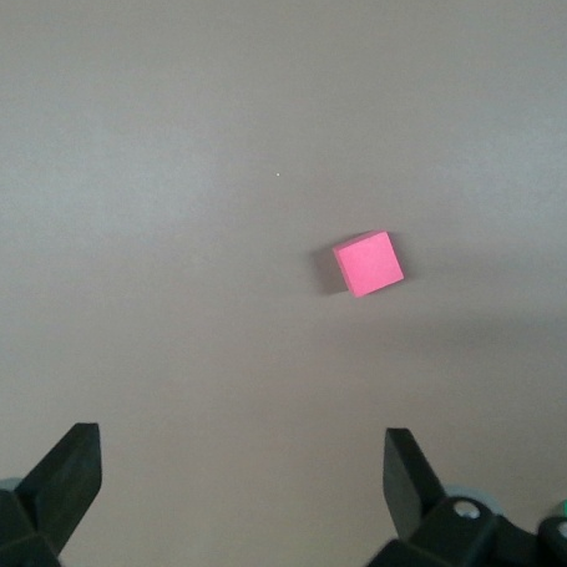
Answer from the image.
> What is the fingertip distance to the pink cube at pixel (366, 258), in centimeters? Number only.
41.6
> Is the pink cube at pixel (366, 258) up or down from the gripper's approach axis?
up
